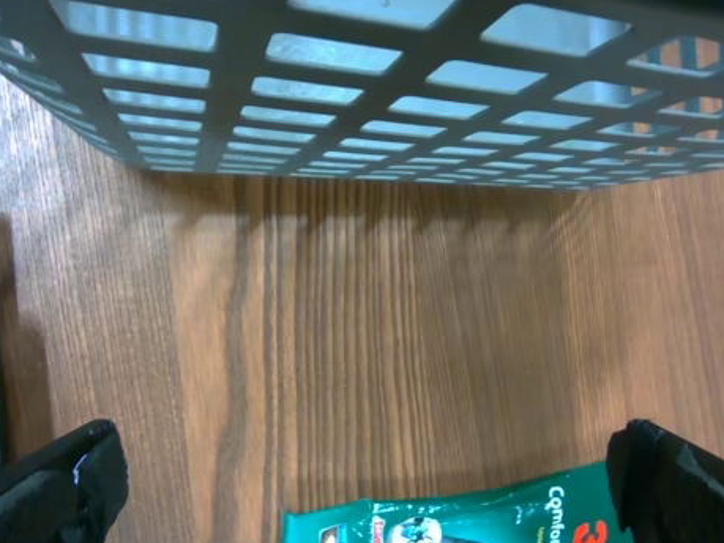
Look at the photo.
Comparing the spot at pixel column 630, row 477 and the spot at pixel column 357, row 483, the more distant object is the spot at pixel column 357, row 483.
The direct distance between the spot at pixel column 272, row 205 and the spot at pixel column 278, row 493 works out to seventeen centimetres.
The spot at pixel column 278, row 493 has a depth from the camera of thirty centimetres.
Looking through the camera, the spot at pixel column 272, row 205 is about thirty-one centimetres away.
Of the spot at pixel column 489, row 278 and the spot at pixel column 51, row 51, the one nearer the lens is the spot at pixel column 51, row 51.
